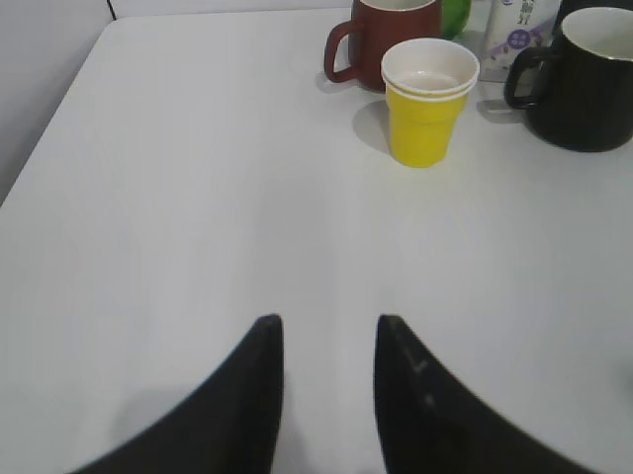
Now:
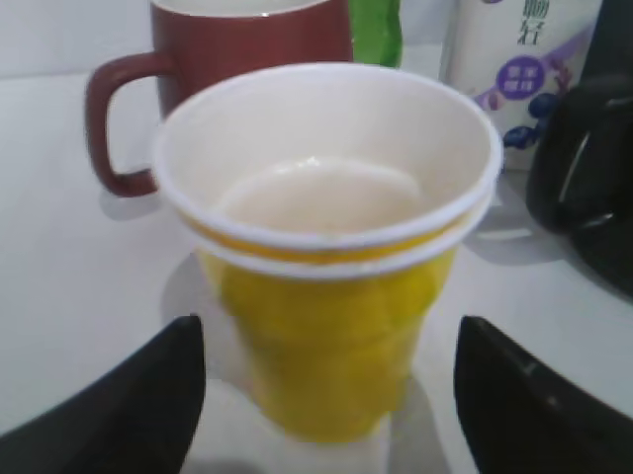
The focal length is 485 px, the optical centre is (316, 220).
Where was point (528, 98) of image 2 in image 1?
[522, 48]
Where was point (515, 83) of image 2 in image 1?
[516, 41]
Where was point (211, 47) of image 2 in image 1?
[383, 22]
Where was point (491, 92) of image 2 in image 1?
[504, 45]
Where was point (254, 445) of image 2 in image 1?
[392, 167]
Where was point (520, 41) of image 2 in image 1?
[519, 23]
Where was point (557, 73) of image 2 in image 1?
[536, 38]
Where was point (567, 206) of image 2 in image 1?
[520, 97]
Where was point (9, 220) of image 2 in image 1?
[279, 91]
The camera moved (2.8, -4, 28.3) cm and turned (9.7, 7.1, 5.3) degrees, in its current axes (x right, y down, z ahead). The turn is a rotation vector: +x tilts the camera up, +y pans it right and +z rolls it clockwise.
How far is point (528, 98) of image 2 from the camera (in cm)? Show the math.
In image 1: (522, 48)
Lens distortion: small
Corrected for the turn = (522, 48) rotated by (-9.7, -7.1, -5.3) degrees = (435, 127)
Parallax in x = 435 - 528 = -93 px
Pixels from centre = 435 - 316 = 119 px
Depth = (focal length * move right - pixels from centre * move ahead) / parallax = (485 * 2.8 - 119 * 28.3) / (-93) = (1358 - 3367.7) / (-93) = -2009.7 / (-93) = 21.6 cm
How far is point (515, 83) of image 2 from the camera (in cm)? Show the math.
In image 1: (516, 41)
Lens distortion: small
Corrected for the turn = (516, 41) rotated by (-9.7, -7.1, -5.3) degrees = (429, 121)
Parallax in x = 429 - 515 = -86 px
Pixels from centre = 429 - 316 = 113 px
Depth = (focal length * move right - pixels from centre * move ahead) / parallax = (485 * 2.8 - 113 * 28.3) / (-86) = (1358 - 3197.9) / (-86) = -1839.9 / (-86) = 21.4 cm
